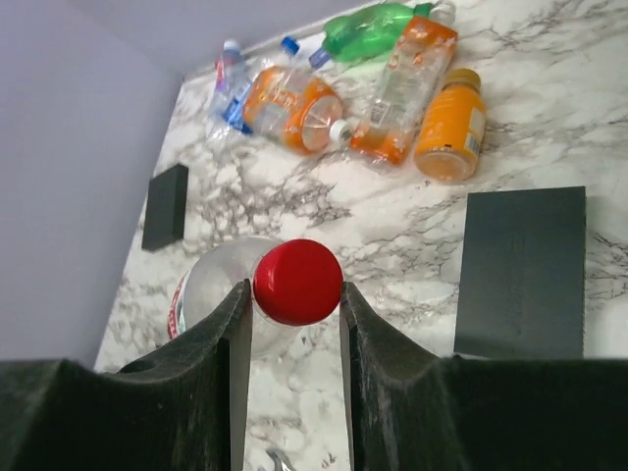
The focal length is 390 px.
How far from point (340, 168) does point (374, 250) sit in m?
0.137

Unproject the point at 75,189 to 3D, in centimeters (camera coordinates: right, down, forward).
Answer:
(-49.7, -9.9, 78.1)

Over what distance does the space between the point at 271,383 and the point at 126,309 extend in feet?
1.376

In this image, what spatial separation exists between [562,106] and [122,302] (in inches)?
31.71

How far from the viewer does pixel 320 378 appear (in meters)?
0.459

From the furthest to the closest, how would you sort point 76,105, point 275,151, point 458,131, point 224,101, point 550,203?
point 76,105 > point 224,101 > point 275,151 > point 458,131 > point 550,203

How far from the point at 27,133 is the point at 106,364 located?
466 millimetres

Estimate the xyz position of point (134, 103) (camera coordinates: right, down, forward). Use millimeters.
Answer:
(-415, -307, 869)

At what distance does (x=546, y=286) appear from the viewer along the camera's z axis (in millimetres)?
325

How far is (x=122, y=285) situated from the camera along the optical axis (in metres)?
0.803

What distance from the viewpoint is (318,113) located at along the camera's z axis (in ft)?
1.683

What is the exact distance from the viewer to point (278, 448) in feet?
1.526

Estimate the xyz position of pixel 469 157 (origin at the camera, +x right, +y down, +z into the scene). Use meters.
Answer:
(0.150, -0.080, 0.378)

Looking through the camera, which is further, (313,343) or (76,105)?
(76,105)

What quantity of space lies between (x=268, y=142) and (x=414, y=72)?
0.278 m

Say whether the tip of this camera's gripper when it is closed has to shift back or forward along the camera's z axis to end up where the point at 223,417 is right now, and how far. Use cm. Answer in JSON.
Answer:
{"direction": "back", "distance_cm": 6.2}

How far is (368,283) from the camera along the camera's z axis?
458 mm

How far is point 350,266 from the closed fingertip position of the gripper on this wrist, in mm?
333

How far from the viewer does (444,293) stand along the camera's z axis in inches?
15.77

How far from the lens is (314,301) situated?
5.43 inches

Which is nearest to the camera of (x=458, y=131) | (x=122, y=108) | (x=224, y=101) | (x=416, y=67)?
(x=458, y=131)

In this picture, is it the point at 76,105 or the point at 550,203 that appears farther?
the point at 76,105

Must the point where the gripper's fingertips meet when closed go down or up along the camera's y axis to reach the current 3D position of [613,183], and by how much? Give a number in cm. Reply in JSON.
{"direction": "up", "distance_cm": 6.9}

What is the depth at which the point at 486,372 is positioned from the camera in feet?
0.109

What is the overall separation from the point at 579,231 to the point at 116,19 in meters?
0.906

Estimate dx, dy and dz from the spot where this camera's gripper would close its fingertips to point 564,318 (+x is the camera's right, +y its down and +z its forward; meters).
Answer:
(0.208, 0.046, 0.162)

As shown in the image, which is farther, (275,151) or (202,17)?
(202,17)
